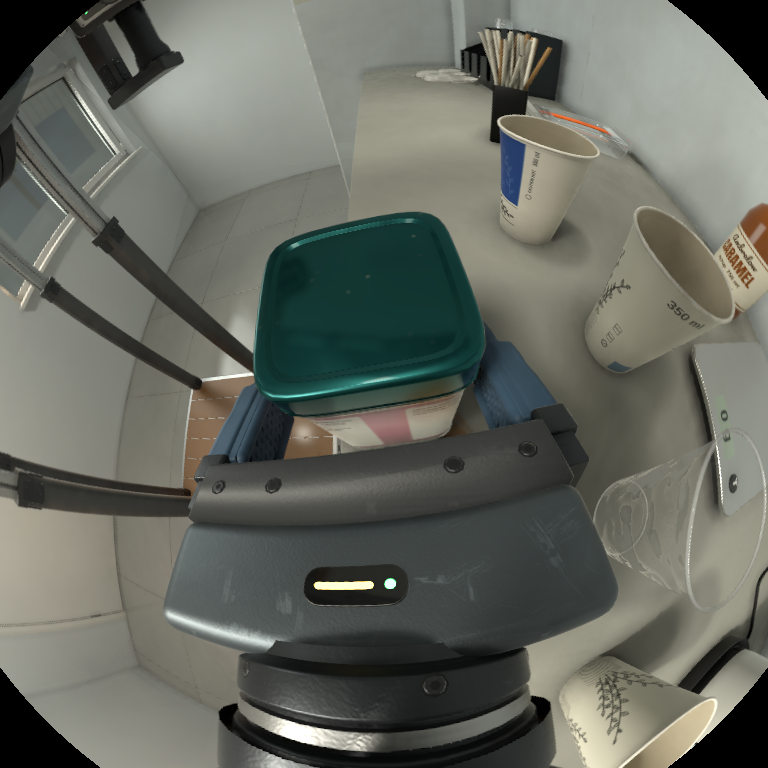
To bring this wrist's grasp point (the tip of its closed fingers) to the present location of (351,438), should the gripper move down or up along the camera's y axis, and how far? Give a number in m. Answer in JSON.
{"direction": "down", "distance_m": 0.044}

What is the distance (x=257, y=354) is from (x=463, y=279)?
0.073 meters

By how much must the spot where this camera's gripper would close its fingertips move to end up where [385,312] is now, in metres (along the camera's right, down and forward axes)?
(0.005, -0.008, -0.064)

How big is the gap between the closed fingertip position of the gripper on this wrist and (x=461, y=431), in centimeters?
7.9

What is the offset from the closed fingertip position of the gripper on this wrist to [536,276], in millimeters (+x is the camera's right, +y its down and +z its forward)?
(141, -81, 67)

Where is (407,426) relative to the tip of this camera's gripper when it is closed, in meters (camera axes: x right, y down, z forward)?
(0.016, 0.035, -0.015)

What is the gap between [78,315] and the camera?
50.8 centimetres

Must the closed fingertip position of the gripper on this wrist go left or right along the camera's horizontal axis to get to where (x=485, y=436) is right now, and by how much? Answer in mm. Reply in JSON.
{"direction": "right", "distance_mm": 29}

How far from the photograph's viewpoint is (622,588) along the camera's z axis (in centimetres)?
12.2

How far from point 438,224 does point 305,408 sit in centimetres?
8.5

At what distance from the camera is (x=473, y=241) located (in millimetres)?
242

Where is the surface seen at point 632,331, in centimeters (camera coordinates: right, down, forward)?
(15.7, -3.3, 13.2)

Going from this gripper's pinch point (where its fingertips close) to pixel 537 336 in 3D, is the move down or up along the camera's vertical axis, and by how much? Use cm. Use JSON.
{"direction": "up", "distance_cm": 2.2}

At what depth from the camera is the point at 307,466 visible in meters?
0.068

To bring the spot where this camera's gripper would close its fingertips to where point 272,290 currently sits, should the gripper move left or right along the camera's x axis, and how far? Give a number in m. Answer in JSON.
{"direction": "left", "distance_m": 0.038}

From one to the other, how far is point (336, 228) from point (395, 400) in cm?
7.5

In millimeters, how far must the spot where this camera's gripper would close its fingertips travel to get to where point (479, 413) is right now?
85

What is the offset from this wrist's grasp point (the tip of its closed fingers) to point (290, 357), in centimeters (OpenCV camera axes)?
(-2.5, 0.6, -6.5)

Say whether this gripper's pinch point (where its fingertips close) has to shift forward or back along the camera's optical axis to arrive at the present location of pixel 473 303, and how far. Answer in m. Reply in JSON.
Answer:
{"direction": "back", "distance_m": 0.068}

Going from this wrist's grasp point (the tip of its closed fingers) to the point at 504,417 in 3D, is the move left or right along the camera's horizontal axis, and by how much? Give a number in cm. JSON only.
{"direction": "right", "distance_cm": 4.9}
